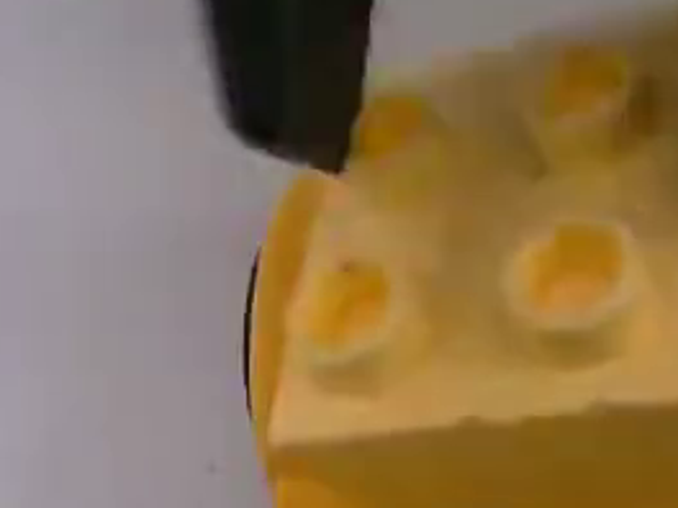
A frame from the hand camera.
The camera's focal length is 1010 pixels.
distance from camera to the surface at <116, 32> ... 16.4 centimeters
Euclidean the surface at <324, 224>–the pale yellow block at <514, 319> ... 2.0 centimeters
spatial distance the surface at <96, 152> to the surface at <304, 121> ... 9.3 centimeters
